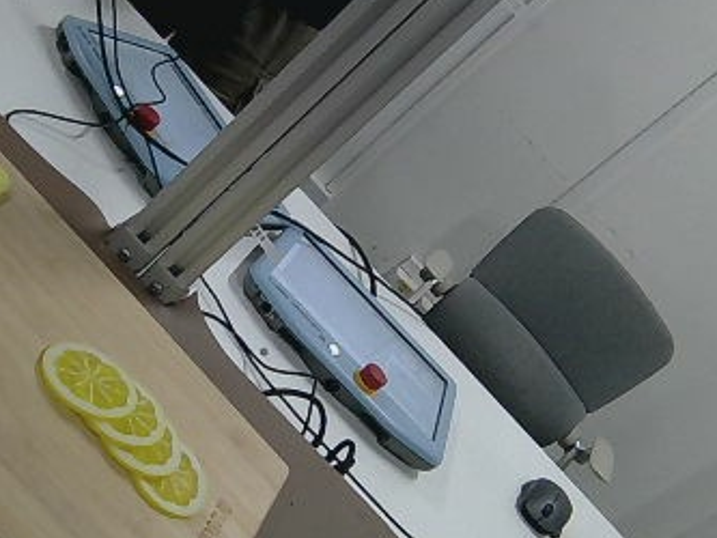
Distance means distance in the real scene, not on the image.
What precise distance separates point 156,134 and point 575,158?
168.1cm

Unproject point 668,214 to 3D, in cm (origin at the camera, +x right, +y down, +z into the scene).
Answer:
(77.3, -13.6, 257.5)

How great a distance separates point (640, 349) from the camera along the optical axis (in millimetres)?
2199

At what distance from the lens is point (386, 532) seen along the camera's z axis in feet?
2.437

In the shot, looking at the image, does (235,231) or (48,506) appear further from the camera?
(235,231)

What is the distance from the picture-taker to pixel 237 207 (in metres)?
0.667

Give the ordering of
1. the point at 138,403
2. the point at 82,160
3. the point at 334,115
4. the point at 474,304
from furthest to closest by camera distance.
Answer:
the point at 474,304 → the point at 82,160 → the point at 334,115 → the point at 138,403

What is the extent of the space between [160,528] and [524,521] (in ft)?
2.620

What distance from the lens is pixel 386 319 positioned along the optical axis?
123.6 centimetres

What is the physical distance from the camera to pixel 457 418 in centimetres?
129.7

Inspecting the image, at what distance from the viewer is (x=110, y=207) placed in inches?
37.95

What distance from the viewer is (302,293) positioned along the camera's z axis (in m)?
1.105

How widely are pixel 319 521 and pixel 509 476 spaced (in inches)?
26.08

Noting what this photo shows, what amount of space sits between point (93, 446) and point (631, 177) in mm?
2217

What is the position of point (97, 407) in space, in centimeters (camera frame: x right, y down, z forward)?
(-14.2, 7.6, 53.4)

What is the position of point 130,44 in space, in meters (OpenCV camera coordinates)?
(-0.277, -0.273, 1.197)

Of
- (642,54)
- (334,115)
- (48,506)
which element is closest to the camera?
(48,506)

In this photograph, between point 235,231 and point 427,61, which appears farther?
point 235,231

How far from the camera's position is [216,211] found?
0.670 metres

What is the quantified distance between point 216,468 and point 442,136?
6.813ft

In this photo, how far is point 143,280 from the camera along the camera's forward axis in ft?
2.267

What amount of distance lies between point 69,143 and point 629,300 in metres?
1.494
